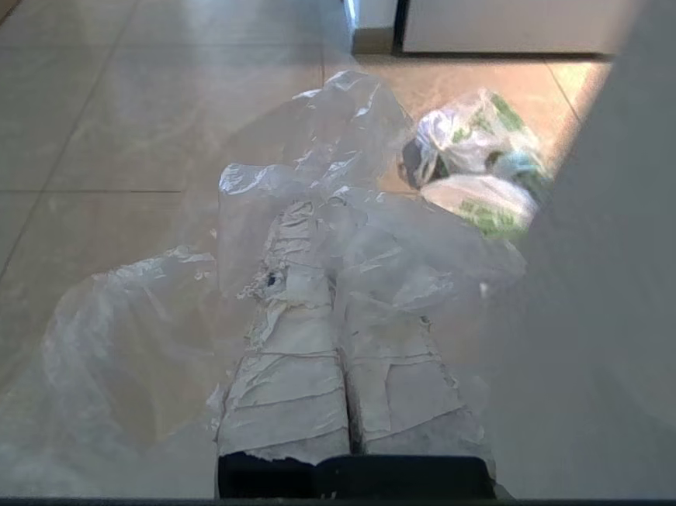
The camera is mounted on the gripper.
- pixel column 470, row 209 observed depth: 84.9 cm
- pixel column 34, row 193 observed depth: 99.6 cm
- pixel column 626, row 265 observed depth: 17.3 cm
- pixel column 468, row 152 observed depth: 100.9 cm
